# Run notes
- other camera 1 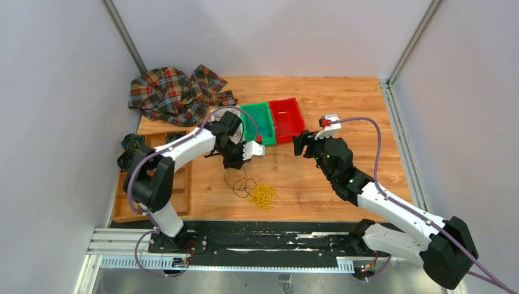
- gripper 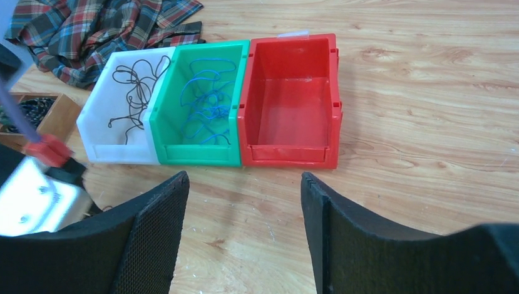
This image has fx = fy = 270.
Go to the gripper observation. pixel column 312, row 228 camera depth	12 cm
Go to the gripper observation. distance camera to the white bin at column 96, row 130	40 cm
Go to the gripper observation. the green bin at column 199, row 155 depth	36 cm
